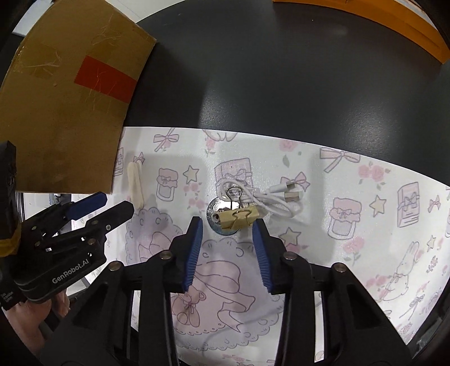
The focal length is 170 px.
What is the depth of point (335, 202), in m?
0.13
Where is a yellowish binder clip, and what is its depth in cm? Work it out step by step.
Position in the image: (236, 219)
Opposite edges: (220, 222), (259, 215)
Span in pixels = sqrt((259 - 220)^2 + (222 - 215)^2) = 40 px
Real span ≈ 3.3 cm
Distance = focal length * real span / span in pixels = 170 * 3.3 / 40 = 14.0 cm
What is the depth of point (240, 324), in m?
0.15
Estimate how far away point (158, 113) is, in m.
0.20
